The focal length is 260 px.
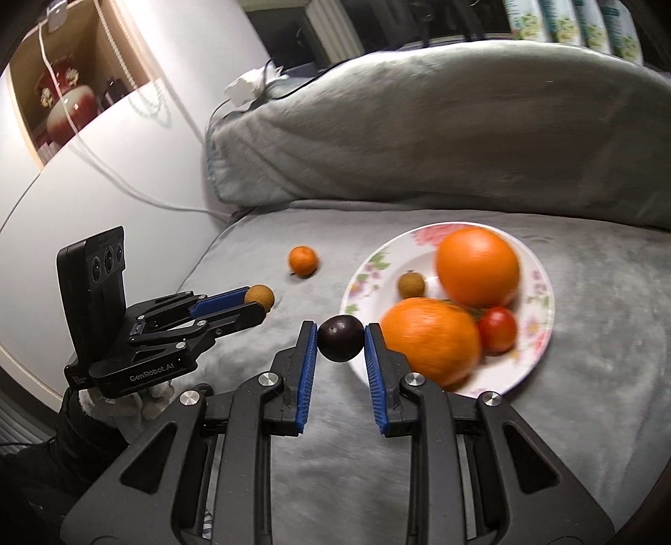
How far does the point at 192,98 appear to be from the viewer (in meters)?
0.404

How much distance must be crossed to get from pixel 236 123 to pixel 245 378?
0.406 meters

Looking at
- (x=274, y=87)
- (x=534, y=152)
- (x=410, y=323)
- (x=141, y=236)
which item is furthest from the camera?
(x=141, y=236)

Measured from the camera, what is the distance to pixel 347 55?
2.563 ft

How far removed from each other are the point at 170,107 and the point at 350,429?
616 millimetres

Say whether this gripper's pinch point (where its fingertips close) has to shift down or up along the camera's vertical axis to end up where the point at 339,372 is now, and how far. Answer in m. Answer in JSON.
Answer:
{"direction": "down", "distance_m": 0.059}

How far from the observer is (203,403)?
6.5cm

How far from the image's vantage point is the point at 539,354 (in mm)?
124

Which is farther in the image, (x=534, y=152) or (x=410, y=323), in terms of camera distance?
(x=534, y=152)

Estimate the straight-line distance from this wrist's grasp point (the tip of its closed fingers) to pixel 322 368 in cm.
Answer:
11.3

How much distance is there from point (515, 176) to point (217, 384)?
1.344ft

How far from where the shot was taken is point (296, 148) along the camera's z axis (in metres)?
0.341

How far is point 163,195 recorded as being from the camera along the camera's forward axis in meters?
0.416

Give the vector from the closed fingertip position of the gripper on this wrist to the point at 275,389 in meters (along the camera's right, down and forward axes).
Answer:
(-0.021, 0.004, -0.054)

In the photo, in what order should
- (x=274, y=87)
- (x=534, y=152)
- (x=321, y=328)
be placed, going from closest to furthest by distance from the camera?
(x=321, y=328) → (x=534, y=152) → (x=274, y=87)

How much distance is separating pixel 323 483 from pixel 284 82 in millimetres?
469

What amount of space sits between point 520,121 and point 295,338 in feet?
1.056

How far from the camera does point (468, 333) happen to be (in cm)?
13.9

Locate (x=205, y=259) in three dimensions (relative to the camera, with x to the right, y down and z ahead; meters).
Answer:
(-0.273, -0.010, 0.483)

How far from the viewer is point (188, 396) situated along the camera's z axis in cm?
6.4

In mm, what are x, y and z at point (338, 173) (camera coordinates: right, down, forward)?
(1, -127, 344)

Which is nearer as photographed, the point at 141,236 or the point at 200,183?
the point at 141,236

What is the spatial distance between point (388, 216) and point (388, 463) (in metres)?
0.289

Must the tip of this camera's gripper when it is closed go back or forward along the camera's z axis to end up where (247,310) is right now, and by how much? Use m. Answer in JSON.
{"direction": "forward", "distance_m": 0.052}

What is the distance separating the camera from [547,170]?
0.193 m

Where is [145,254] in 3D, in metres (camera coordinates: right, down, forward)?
(-0.374, -0.019, 0.400)

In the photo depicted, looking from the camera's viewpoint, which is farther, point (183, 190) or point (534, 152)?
point (183, 190)
